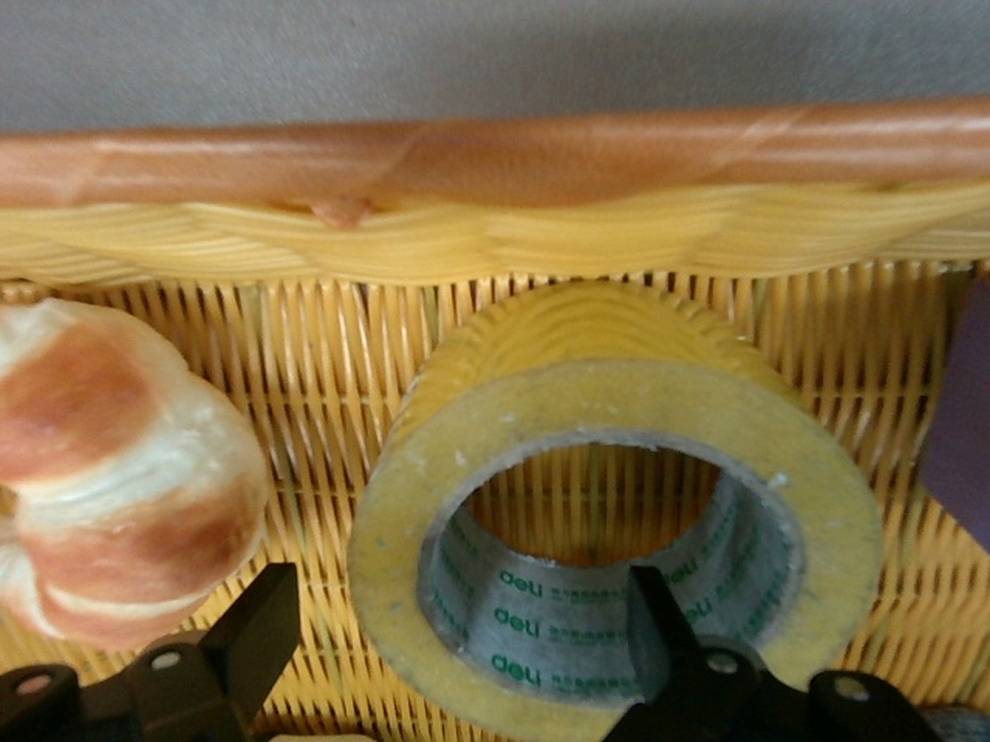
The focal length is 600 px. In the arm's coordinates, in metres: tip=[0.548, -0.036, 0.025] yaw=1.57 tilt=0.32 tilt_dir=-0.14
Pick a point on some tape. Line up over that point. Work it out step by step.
Tape: pixel (506, 637)
Going straight down, the gripper lands at: (462, 604)
Gap right in the picture ≈ 0.012 m
Gap up in the picture ≈ -0.003 m
Picture right, in the arm's axes = (cos(yaw), sin(yaw)) = (cos(1.57), sin(1.57)) = (0.001, 1.000)
Picture up, in the arm's axes = (-sin(yaw), cos(yaw)) = (-1.000, 0.001)
Move = gap right * picture right + gap up * picture up = 0.012 * (0.001, 1.000) + (-0.003) * (-1.000, 0.001) = (0.003, 0.012) m
New position = tip + move = (0.548, -0.036) + (0.003, 0.012) = (0.551, -0.024) m
Length of the move = sqrt(0.003^2 + 0.012^2) = 0.012 m
Lined up already (within 0.02 m)? 0.012 < 0.02, so yes
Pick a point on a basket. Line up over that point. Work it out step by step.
Basket: pixel (303, 258)
Going straight down, the gripper lands at: (462, 604)
Gap right in the picture ≈ -0.031 m
Gap up in the picture ≈ 0.094 m
Picture right, in the arm's axes = (cos(yaw), sin(yaw)) = (cos(1.57), sin(1.57)) = (0.001, 1.000)
Picture up, in the arm's axes = (-sin(yaw), cos(yaw)) = (-1.000, 0.001)
Move = gap right * picture right + gap up * picture up = -0.031 * (0.001, 1.000) + 0.094 * (-1.000, 0.001) = (-0.094, -0.031) m
New position = tip + move = (0.548, -0.036) + (-0.094, -0.031) = (0.454, -0.067) m
Length of the move = sqrt((-0.094)^2 + (-0.031)^2) = 0.099 m
Lined up already (within 0.02 m)? 0.099 >= 0.02, so no
